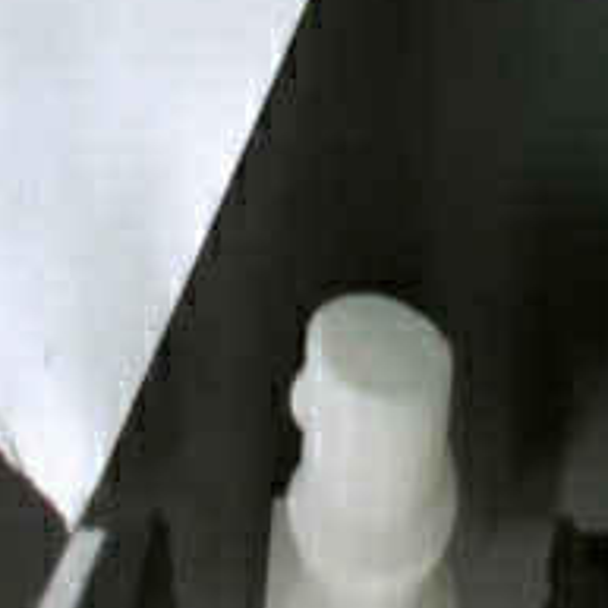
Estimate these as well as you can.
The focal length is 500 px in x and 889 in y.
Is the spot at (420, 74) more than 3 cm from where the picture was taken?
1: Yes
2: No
1

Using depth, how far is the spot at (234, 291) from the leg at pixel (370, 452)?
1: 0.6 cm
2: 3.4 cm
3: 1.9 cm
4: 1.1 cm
2

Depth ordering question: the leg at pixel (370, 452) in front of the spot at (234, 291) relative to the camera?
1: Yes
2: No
1

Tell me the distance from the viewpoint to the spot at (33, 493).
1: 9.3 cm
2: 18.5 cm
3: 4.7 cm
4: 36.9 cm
1

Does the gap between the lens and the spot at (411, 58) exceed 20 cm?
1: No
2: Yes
1

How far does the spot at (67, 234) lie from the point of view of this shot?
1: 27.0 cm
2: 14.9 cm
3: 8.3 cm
3

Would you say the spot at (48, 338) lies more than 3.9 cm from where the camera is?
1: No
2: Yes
2

